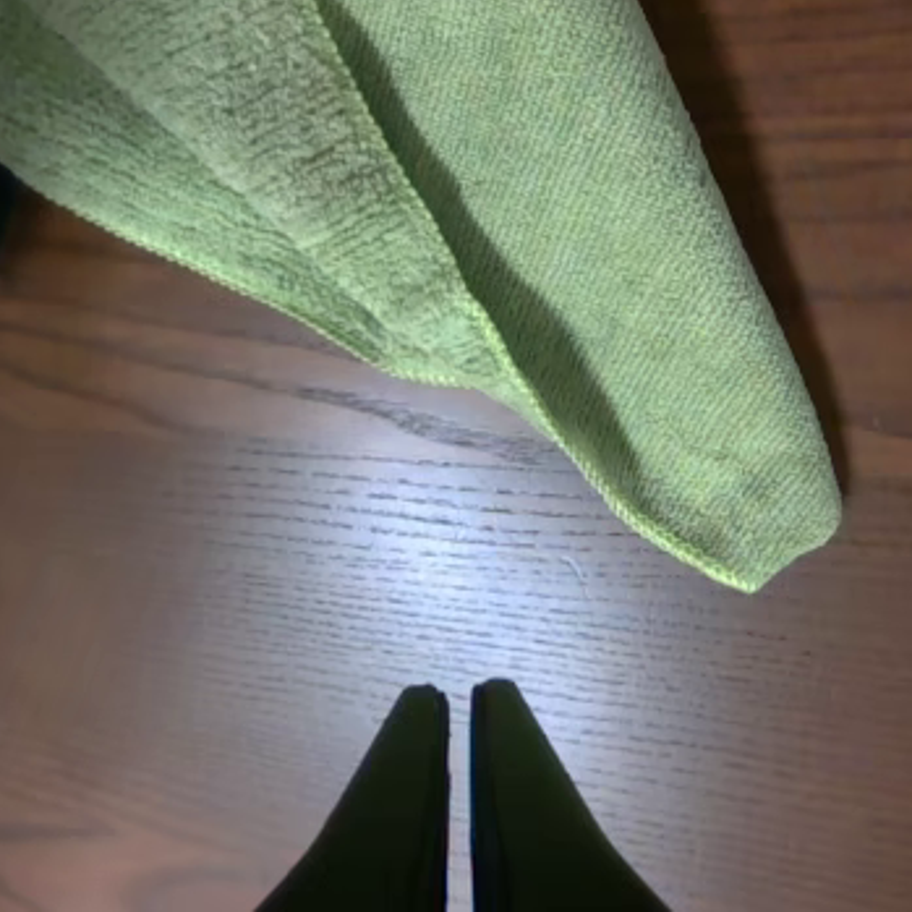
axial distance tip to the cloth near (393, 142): 130 mm
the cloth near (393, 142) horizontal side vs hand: left
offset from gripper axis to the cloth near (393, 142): left by 13 mm, up by 52 mm
